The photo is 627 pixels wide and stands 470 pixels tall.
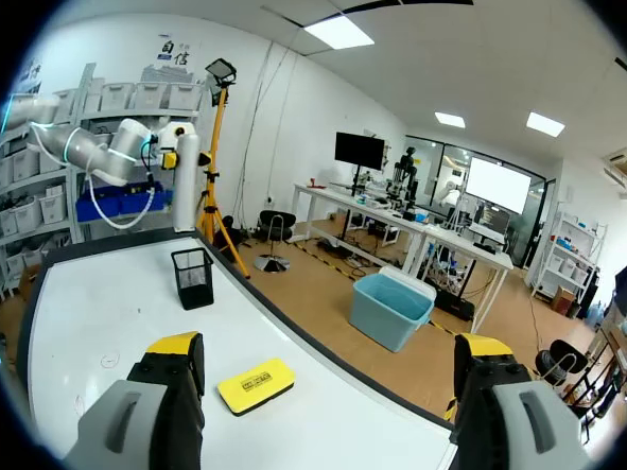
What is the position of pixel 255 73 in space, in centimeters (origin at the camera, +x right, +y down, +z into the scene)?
(-76.3, -200.2, 219.0)

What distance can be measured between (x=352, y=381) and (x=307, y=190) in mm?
2259

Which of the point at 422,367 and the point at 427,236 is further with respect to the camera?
the point at 427,236

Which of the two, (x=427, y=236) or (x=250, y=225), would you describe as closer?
(x=427, y=236)

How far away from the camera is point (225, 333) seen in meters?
0.356

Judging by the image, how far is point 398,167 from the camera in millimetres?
3395

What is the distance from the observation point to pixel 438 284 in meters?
2.277

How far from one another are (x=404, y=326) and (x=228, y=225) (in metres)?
1.716

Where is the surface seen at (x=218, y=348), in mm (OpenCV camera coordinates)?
(-166, 190, 320)

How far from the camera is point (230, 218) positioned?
2.054m

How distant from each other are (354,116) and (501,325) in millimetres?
4011

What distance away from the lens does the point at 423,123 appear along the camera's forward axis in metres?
4.499

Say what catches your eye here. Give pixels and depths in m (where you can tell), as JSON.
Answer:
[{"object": "yellow eraser", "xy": [257, 384], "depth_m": 0.249}, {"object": "whiteboard", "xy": [81, 332]}]

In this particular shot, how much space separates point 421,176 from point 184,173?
230.52 inches

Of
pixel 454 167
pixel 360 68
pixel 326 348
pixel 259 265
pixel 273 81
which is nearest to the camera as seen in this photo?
pixel 326 348

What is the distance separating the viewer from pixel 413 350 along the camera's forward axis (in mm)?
1335

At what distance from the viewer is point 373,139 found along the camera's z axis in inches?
85.74

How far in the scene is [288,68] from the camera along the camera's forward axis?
96.61 inches
